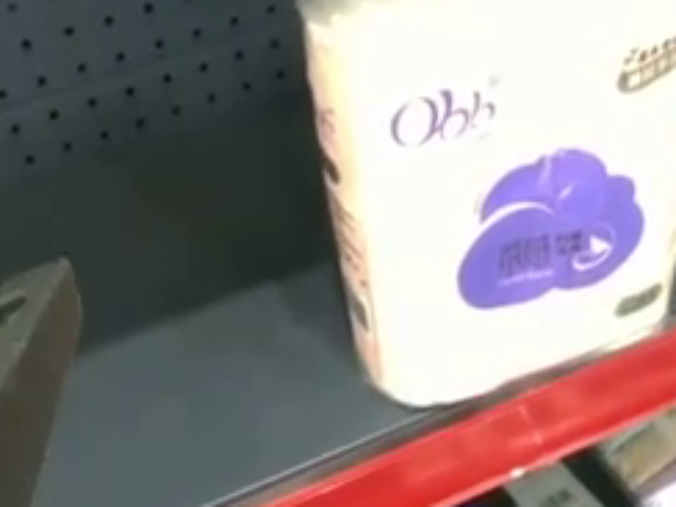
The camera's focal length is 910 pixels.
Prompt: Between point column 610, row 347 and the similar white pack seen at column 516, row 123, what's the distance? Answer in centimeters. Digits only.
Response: 14.7

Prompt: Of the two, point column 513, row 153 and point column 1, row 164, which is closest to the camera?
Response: point column 513, row 153

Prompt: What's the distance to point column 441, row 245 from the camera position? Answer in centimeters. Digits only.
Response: 36.3

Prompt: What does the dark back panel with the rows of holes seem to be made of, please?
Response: Painted metal, it seems

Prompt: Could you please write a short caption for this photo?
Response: A white package with a purple cloud-like design sits on a store-style shelf.

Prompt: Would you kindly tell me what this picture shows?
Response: The picture shows a pale, plastic-wrapped pack with purple printing standing on a grey shelf with a red front edge, with part of a gripper visible at the left.

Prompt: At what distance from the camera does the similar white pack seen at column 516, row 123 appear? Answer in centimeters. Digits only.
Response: 33.9

